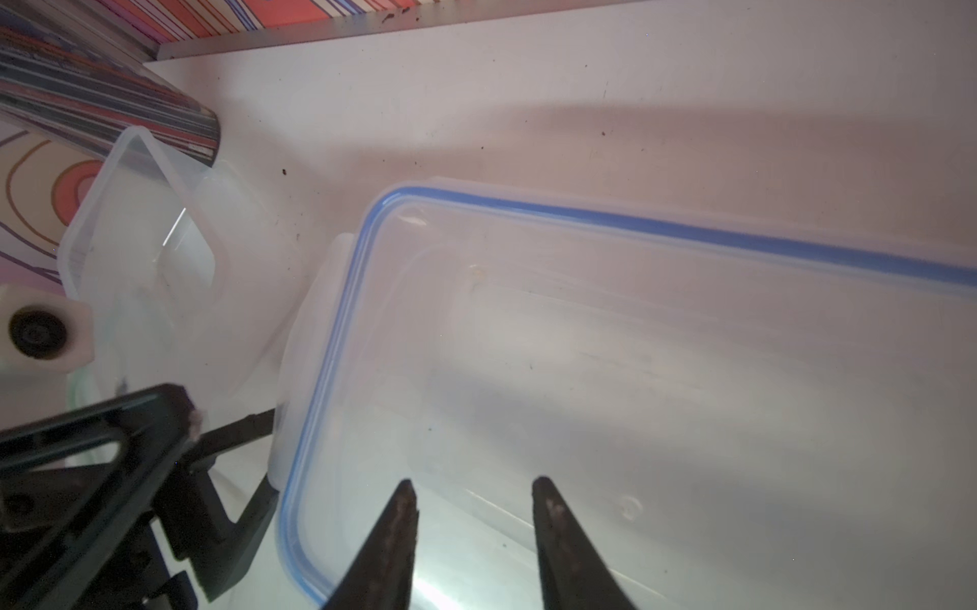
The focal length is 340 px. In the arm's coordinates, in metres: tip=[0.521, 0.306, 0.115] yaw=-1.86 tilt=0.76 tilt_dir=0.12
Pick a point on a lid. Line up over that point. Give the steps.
Lid: at (730, 384)
Where the gripper would land: (538, 444)
Offset right in the image ≈ 0.090 m
Offset up in the image ≈ 0.030 m
Image right, in the arm's axes = (cos(yaw), sin(yaw)) = (cos(-1.86), sin(-1.86)) = (-0.285, -0.958)
Image up, in the arm's axes = (-sin(yaw), cos(yaw)) = (0.958, -0.285)
Move = offset right × image right + offset up × image up = 0.090 × (-0.285, -0.958) + 0.030 × (0.958, -0.285) = (0.003, -0.095) m
Goal = tip + move = (0.521, 0.306) + (0.003, -0.095) = (0.524, 0.211) m
Distance to move = √(0.003² + (-0.095)²) = 0.095 m
Lined up already (within 0.02 m)? 0.095 ≥ 0.02, so no
